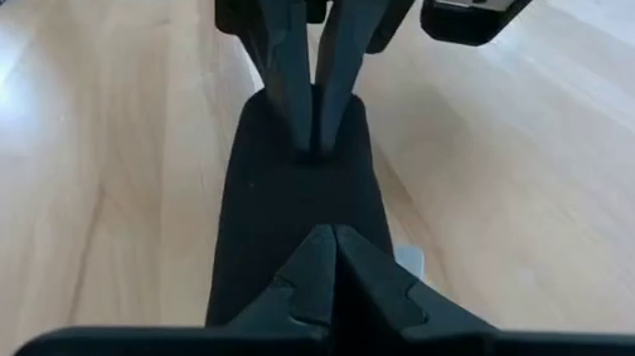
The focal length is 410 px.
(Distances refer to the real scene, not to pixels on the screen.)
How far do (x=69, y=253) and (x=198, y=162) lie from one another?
5.9cm

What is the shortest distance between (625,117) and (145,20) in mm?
289

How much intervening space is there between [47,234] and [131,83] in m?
0.105

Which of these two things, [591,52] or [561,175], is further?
[591,52]

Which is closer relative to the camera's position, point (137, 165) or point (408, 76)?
point (137, 165)

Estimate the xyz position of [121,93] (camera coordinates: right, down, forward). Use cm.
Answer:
(-10.4, -4.5, 21.2)

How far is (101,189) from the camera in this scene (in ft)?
0.525

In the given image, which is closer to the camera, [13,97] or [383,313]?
[383,313]

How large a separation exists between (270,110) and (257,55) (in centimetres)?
2.0

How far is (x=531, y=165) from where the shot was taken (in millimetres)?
172

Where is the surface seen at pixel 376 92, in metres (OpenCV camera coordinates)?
(0.030, -0.044, 0.214)

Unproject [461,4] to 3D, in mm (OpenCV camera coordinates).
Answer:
(66, -80, 190)

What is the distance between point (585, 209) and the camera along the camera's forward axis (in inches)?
6.13

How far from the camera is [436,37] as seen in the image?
0.196m

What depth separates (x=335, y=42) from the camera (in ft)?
0.437

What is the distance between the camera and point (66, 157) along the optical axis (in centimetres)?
17.4

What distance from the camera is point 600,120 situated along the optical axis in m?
0.196

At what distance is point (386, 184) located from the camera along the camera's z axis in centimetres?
16.4

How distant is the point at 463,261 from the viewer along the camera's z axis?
13.8 centimetres

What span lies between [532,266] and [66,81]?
24.3 centimetres

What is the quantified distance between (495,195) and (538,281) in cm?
3.7

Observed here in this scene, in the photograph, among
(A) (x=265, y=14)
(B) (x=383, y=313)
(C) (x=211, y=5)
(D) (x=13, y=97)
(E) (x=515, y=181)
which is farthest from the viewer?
(C) (x=211, y=5)

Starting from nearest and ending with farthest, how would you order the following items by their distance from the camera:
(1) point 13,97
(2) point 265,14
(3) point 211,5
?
(2) point 265,14
(1) point 13,97
(3) point 211,5
